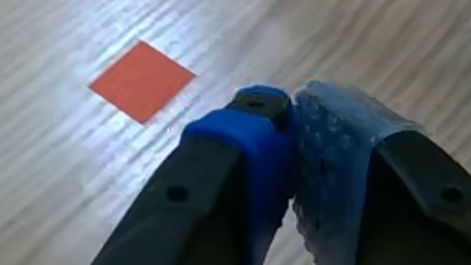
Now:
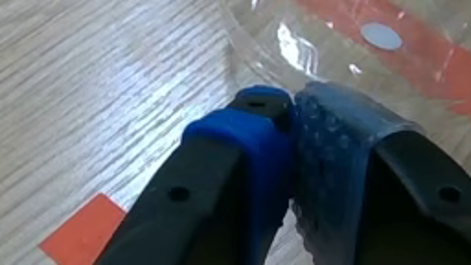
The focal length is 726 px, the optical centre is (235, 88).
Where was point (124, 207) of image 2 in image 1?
[163, 51]
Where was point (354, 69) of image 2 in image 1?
out of view
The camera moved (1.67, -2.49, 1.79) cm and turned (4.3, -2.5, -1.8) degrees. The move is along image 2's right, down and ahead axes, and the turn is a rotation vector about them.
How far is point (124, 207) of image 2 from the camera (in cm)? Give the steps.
Match in image 1: (163, 51)
Lens distortion: small
With the camera's turn undone = (163, 51) rotated by (-4.3, 2.5, 1.8) degrees = (195, 104)
Parallax in y = 104 - 207 = -103 px
Pixels from centre = 104 - 88 = 16 px
Depth = (focal length * move down - pixels from centre * move ahead) / parallax = (726 * (-2.49) - 16 * 1.79) / (-103) = (-1807.74 - 28.64) / (-103) = -1836.38 / (-103) = 17.8 cm
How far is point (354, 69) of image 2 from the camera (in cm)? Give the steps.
Match in image 1: out of view, so can't triangulate
Estimated depth: about 19.3 cm
